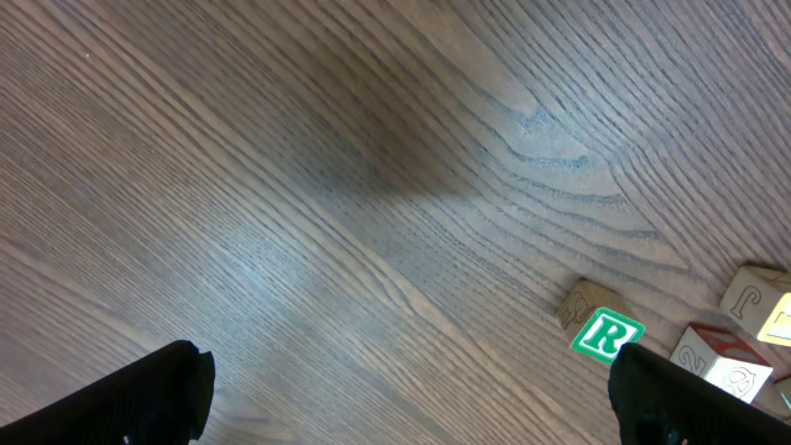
Q1. From the wrist camera, does the cube @ x=712, y=352 show up left or right of the gripper? Return JSON.
A1. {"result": "right"}

